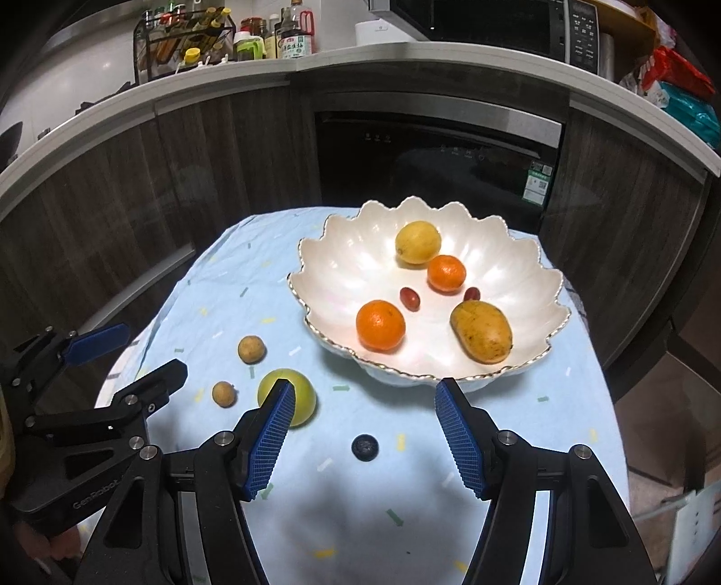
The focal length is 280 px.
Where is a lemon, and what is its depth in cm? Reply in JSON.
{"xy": [417, 241], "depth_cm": 31.6}
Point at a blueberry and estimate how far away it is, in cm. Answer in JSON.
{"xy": [365, 447], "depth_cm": 19.1}
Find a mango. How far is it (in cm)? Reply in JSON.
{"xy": [481, 332], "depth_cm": 23.0}
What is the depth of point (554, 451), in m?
0.07
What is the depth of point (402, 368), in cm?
24.2
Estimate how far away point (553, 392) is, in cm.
21.7
